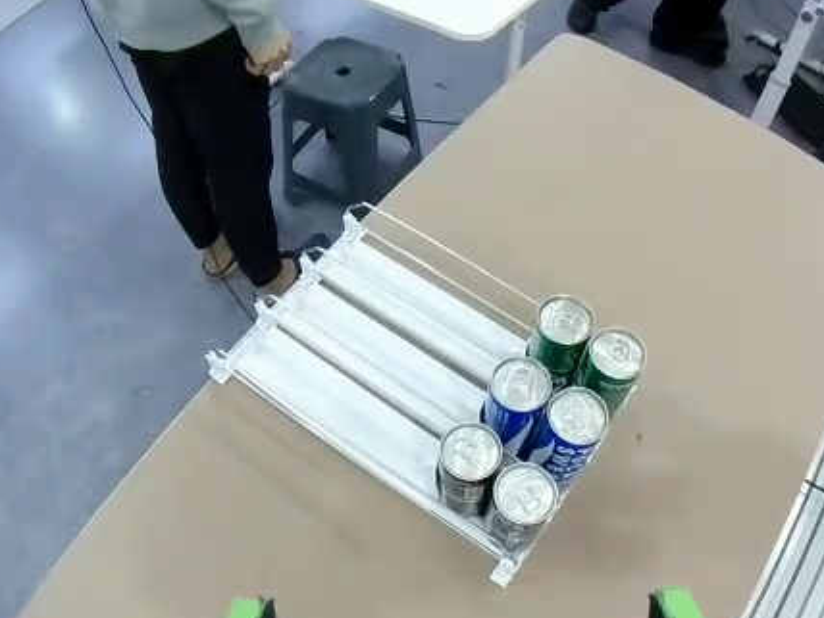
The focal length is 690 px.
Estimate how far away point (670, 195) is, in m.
0.862
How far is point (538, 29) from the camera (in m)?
2.374
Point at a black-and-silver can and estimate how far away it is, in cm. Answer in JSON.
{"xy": [472, 451], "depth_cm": 56.4}
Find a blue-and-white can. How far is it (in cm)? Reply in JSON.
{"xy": [520, 389], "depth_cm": 56.9}
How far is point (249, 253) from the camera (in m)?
1.538
